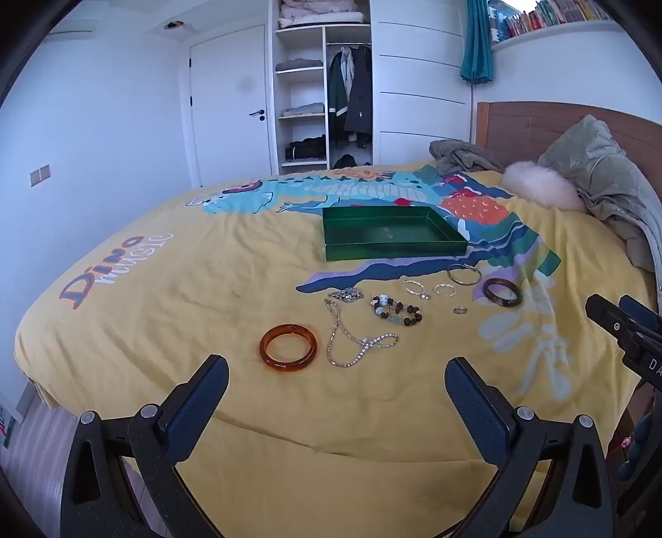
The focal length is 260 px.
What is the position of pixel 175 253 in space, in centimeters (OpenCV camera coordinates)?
(-40.2, -7.1, 54.3)

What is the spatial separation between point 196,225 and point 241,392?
2.017 ft

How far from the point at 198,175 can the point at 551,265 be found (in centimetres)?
292.2

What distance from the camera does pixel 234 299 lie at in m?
0.401

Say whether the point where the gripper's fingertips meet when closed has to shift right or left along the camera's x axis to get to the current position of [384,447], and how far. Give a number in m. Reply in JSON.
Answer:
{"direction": "right", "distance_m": 0.048}

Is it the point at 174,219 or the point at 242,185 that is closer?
the point at 174,219

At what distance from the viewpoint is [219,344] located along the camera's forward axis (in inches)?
12.73

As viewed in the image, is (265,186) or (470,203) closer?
(470,203)

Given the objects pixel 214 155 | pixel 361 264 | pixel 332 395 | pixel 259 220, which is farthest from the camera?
pixel 214 155

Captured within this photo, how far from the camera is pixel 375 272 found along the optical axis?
0.452 m

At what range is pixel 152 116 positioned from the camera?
1462 mm

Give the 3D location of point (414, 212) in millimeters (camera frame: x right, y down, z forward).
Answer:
(215, -193, 665)

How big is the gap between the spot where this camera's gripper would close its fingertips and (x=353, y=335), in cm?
21.2

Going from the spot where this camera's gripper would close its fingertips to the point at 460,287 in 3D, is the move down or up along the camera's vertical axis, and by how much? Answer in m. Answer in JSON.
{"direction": "up", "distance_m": 0.026}

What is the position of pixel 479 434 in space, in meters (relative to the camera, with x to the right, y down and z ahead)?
(0.049, 0.052, 0.066)

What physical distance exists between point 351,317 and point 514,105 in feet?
4.582

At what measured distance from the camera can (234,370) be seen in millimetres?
291

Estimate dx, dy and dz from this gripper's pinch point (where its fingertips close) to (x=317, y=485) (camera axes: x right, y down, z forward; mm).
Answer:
(-17, 150, 46)

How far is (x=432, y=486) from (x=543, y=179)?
753mm

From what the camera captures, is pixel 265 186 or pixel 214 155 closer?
pixel 265 186

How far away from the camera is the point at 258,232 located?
61.2 centimetres

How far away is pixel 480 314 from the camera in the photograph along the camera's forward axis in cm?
34.5

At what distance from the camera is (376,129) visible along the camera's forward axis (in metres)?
1.538

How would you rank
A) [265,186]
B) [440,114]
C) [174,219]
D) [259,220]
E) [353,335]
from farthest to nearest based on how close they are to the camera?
[440,114], [265,186], [174,219], [259,220], [353,335]

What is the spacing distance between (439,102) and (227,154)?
1.981m

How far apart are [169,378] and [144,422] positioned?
11.07 inches

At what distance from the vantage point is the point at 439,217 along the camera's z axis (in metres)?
0.608
